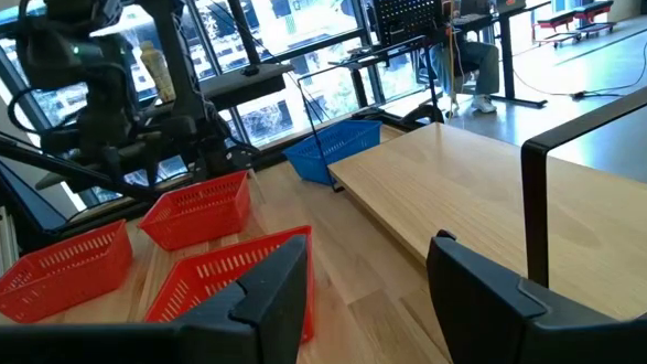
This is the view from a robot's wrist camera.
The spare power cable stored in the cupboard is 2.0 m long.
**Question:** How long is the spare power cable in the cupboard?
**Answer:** 2.0 m

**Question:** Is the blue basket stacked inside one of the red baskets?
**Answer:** No, it's separate.

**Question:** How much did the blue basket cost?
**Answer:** I can't tell from the photo.

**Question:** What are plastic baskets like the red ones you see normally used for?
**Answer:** They are normally used for holding, sorting and carrying small items.

**Question:** What distance separates the point at 484,210 from the surface at 492,319? Roughly is fine.
**Answer:** 29 cm.

**Question:** How far off is the point at 484,210 from whoever took this picture? Roughly is fine.
**Answer:** 33 cm.

**Question:** In this image, which is closer: the surface at 540,50 or the surface at 438,151?
**Answer:** The surface at 438,151.

